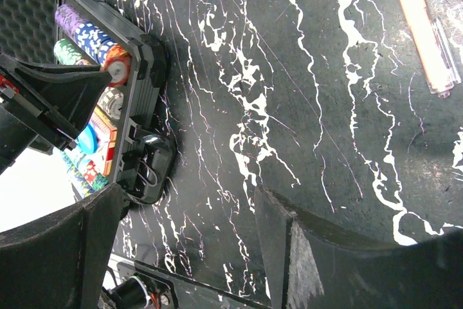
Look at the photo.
Q: Measure the gap from the fingertips to the thin pen at (x=430, y=45). In centimeters, please. Roughly is fine.
A: 18
